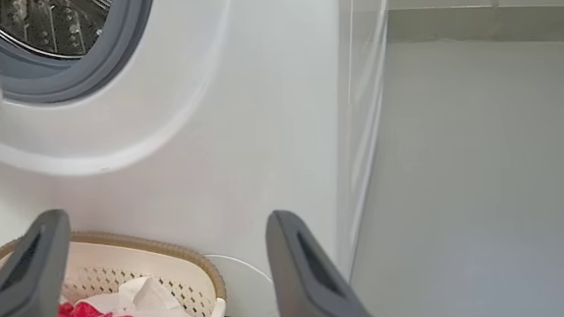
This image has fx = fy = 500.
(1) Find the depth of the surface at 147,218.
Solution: 0.530 metres.
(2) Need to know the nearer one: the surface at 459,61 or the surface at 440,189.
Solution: The surface at 440,189.
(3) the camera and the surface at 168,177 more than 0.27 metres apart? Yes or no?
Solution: Yes.
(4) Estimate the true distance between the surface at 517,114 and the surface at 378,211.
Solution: 0.356 metres.
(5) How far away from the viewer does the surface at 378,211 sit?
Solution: 0.794 metres.
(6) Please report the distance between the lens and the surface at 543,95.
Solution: 1.037 metres.
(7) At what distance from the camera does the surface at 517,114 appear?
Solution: 0.988 metres.
